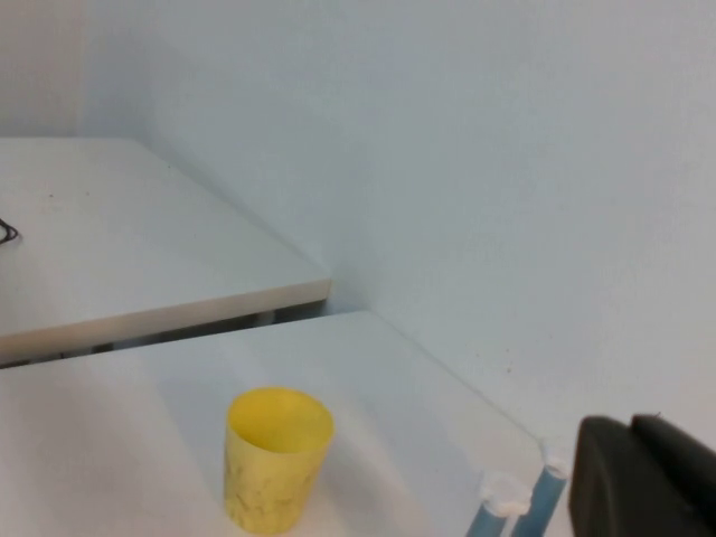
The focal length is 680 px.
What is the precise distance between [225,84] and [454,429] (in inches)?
25.03

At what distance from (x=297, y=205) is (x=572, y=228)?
429 mm

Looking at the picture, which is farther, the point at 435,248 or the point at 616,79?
the point at 435,248

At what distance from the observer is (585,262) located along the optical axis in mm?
629

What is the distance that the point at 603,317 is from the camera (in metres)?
0.623

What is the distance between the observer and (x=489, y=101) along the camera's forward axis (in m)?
0.683

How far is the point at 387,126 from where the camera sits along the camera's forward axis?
79.6 centimetres

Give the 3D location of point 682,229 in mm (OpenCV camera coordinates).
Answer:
(267, -44, 560)

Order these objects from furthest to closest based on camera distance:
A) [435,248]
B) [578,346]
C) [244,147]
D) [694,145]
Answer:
[244,147]
[435,248]
[578,346]
[694,145]

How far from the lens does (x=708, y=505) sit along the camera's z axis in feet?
0.290

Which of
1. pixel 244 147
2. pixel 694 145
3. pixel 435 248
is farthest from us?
pixel 244 147

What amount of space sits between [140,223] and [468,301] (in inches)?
19.37

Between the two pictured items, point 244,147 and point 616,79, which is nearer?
point 616,79

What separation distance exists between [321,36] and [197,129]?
33.2 centimetres

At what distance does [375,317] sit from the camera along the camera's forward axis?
860 mm

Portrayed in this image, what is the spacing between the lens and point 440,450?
647 millimetres

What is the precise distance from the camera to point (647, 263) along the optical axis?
58.6 centimetres

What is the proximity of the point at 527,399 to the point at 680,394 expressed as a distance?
157mm

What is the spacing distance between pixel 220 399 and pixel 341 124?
0.391m

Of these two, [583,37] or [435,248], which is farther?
[435,248]

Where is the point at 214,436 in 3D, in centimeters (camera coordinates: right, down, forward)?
(-12.4, 13.4, 59.5)

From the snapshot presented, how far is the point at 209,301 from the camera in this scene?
0.816m

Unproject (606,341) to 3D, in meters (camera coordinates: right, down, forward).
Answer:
(0.229, 0.054, 0.623)
